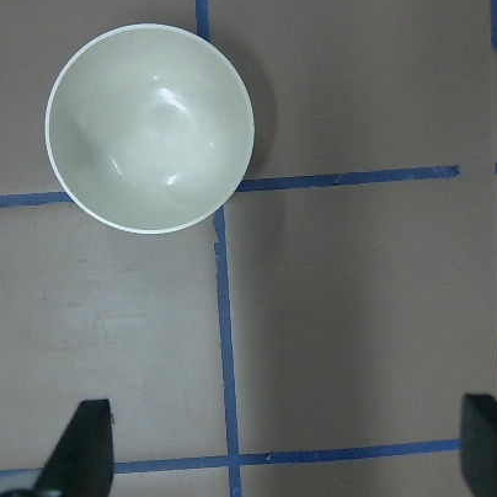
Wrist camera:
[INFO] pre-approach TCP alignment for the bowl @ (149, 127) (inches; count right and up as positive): (-3.5, 3.3)
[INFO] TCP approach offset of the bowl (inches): 12.8
